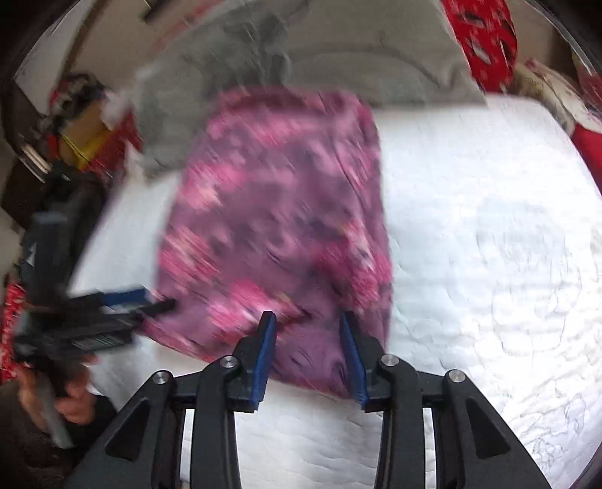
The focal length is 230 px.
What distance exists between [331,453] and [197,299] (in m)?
0.155

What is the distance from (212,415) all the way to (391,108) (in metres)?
0.357

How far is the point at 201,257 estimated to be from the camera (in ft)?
0.581

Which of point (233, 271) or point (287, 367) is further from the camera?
point (233, 271)

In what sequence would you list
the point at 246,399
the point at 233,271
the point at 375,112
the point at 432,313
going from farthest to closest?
the point at 375,112 → the point at 233,271 → the point at 432,313 → the point at 246,399

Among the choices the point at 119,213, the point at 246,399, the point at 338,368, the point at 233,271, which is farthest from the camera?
the point at 119,213

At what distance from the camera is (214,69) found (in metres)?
0.267

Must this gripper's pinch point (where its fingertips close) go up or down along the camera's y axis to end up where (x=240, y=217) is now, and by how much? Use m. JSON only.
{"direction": "up", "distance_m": 0.067}

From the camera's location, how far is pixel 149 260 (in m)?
0.288

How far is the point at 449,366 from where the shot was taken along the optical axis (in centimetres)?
11.9

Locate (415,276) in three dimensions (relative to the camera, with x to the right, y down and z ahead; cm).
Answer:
(8.1, 1.5, 15.6)

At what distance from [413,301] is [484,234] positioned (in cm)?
8.3

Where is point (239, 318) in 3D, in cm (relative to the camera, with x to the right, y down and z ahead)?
(-4.3, 4.2, 14.6)

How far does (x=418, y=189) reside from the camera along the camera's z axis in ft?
0.609

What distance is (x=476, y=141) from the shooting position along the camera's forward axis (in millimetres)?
180

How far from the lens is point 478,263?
0.137m

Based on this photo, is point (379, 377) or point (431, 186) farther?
point (431, 186)

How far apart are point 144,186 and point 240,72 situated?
1.405ft

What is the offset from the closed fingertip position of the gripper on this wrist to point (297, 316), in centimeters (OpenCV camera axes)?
(-0.5, 0.1, 1.0)

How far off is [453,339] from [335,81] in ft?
1.044

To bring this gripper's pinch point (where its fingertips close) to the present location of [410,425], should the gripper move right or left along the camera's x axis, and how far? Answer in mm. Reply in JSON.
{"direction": "right", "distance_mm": 28}

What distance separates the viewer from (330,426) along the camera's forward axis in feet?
0.426

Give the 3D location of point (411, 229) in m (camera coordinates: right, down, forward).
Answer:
(0.087, -0.022, 0.173)

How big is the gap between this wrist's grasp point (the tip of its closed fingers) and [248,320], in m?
0.041

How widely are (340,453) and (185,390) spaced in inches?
4.87

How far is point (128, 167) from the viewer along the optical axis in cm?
66.0

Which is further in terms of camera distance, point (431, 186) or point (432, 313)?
point (431, 186)
